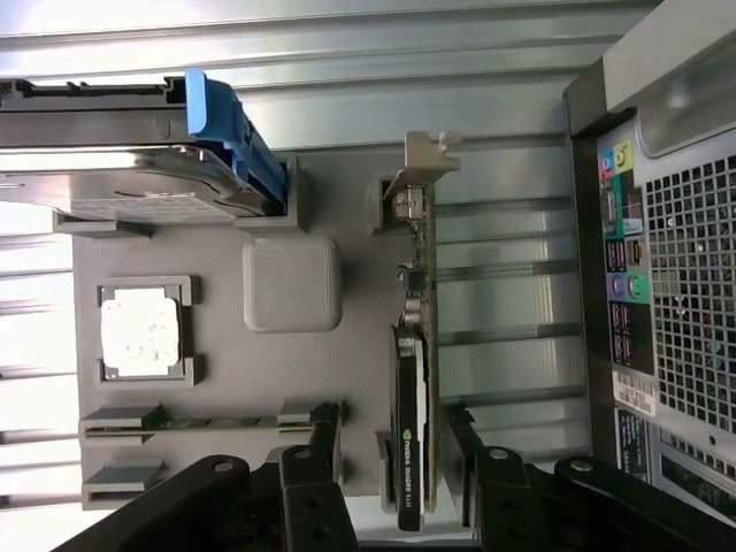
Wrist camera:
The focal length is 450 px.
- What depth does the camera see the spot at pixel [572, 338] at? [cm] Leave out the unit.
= 28.1
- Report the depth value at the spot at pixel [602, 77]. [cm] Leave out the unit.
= 22.6
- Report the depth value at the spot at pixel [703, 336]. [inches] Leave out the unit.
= 7.6
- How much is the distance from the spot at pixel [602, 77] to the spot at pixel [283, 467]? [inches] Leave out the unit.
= 9.3
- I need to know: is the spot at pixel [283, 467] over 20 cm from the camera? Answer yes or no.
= No.
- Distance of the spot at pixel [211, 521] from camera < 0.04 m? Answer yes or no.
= No.
